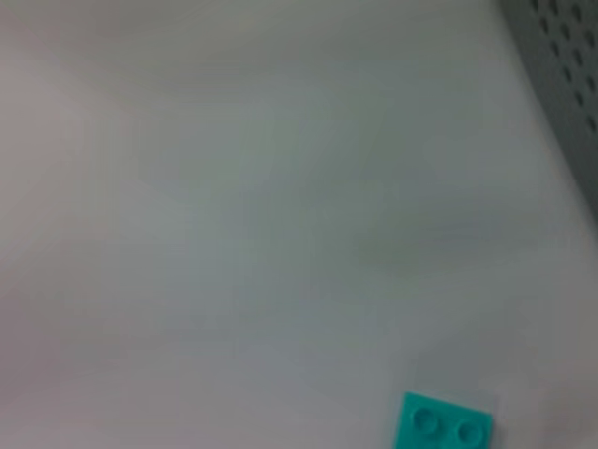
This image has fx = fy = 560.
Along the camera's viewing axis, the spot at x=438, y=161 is two hundred forty-one millimetres out.
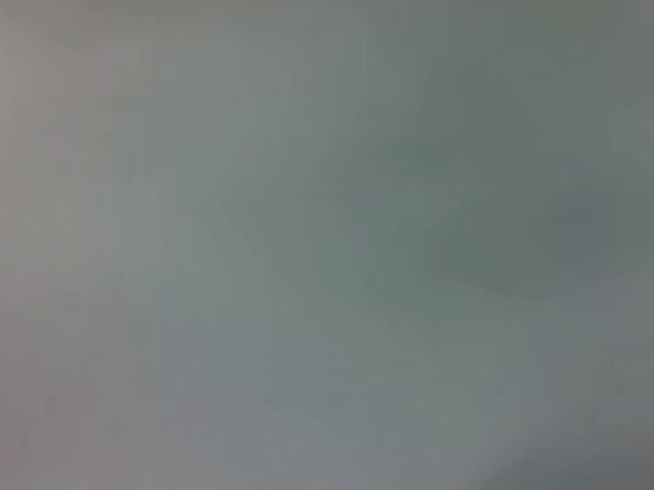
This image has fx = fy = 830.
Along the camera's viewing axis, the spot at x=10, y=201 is two hundred twenty-three millimetres out.
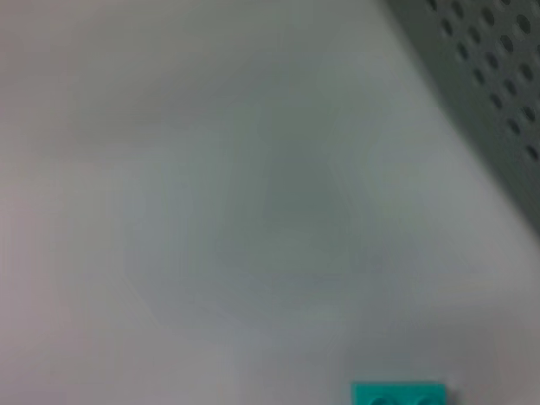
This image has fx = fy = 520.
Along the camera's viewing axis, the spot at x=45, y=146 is two hundred twelve millimetres out.
